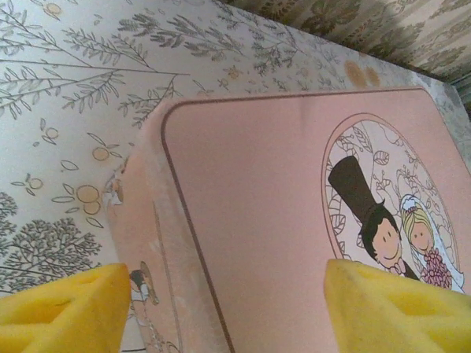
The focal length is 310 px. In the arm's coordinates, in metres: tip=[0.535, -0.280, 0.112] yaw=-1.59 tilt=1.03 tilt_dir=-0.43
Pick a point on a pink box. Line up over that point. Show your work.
Pink box: pixel (235, 197)
Going straight down, the gripper lands at: (224, 277)
Offset right in the image: about 0.003 m
Offset up in the image: about 0.026 m
Image right, in the arm's axes = (cos(yaw), sin(yaw)) = (cos(-1.59), sin(-1.59)) = (-0.019, -1.000)
Image up, in the arm's axes = (-sin(yaw), cos(yaw)) = (1.000, -0.019)
Move = offset right * image right + offset up * image up = 0.003 * (-0.019, -1.000) + 0.026 * (1.000, -0.019) = (0.026, -0.003) m
Target = tip + move = (0.535, -0.280) + (0.026, -0.003) = (0.561, -0.283) m
Distance to move = sqrt(0.026^2 + (-0.003)^2) = 0.026 m
Lined up already (within 0.02 m)? 0.026 >= 0.02, so no
